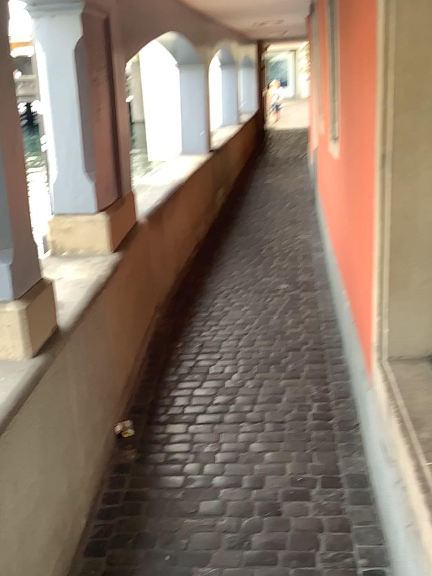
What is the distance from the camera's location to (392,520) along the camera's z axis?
2155 mm

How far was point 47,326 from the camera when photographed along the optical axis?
8.08ft

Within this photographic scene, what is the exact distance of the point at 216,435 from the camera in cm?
321

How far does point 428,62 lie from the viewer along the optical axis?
2.34 m

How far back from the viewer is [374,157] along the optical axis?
2597 millimetres

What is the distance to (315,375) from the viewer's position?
3775 mm

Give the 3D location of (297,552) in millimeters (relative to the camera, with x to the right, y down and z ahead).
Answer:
(261, 846, 2395)

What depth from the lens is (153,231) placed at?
4.46 m

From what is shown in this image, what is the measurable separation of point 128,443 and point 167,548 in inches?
31.1

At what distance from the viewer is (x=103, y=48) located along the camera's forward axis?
364 cm

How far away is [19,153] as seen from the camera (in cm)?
229

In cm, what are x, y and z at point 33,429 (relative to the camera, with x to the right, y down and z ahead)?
(-52, 40, 210)

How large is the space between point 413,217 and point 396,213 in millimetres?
57

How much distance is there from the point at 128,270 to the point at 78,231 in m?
0.36

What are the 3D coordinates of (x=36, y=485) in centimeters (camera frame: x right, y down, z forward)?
(-51, 56, 210)

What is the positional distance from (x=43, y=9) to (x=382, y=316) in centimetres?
194

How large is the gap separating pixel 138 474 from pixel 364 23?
190 cm
